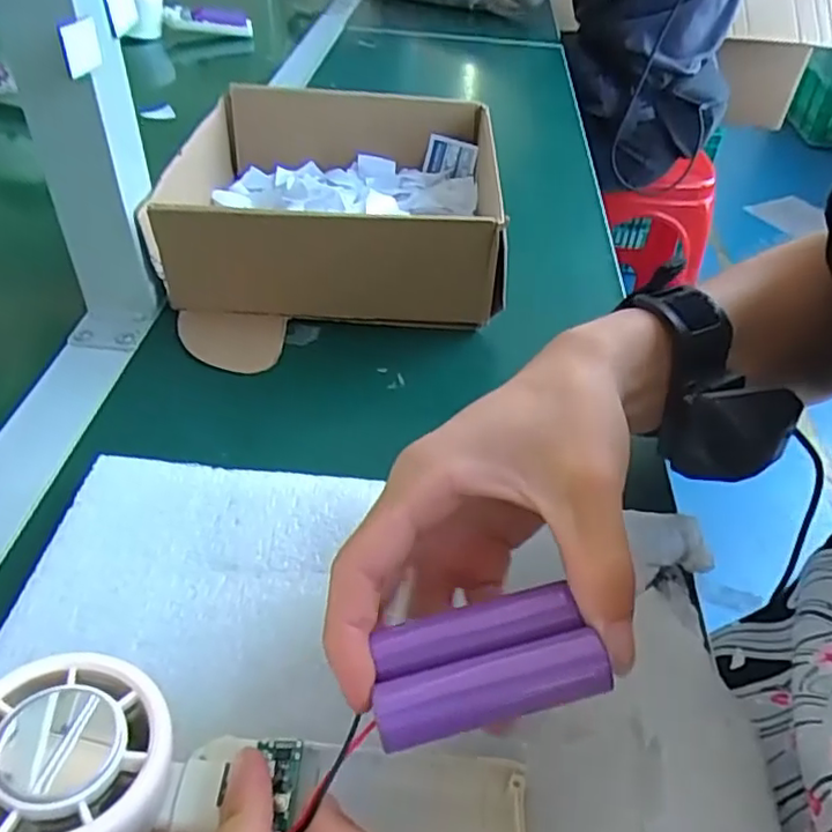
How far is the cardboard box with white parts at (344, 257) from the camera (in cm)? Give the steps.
Edge pixels: (137, 219), (507, 219)
Actual size ≈ 25.6 cm
Size in pixels = 507 - 137 = 370 px
Focal length ≈ 700 px
Distance = focal length * actual size / size in pixels = 700 * 25.6 / 370 = 48.4 cm
